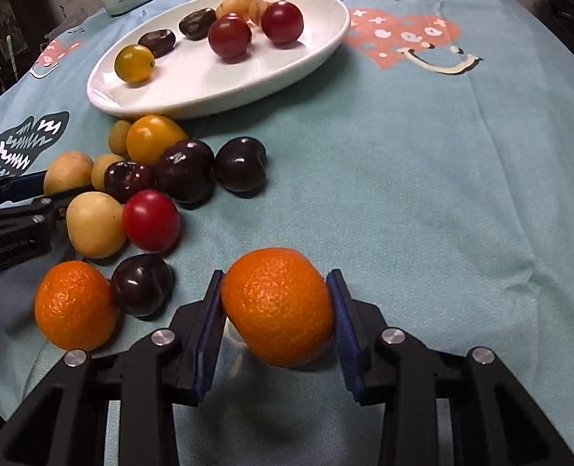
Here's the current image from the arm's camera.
Checking the bright orange mandarin at x=278, y=306 against the light blue cloth at x=434, y=184, the one with less depth is the bright orange mandarin.
Checking the spot at pixel x=225, y=126 against the coral smiling heart at x=403, y=36, the one with less depth is the spot at pixel x=225, y=126.
Checking the spot at pixel x=351, y=174 against the spot at pixel x=388, y=10, the one with less depth is the spot at pixel x=351, y=174.
Checking the spot at pixel x=332, y=85 against the spot at pixel x=452, y=116, the one with less depth is the spot at pixel x=452, y=116.
Checking the spot at pixel x=216, y=267 against the spot at pixel x=192, y=305, the one with less depth is the spot at pixel x=192, y=305.
Taking depth into account, the bright orange mandarin at x=278, y=306 and the coral smiling heart at x=403, y=36 are 11.1 inches apart.
The Euclidean distance from the spot at pixel x=388, y=10 to the light blue cloth at x=434, y=184 measures 10.2 inches.
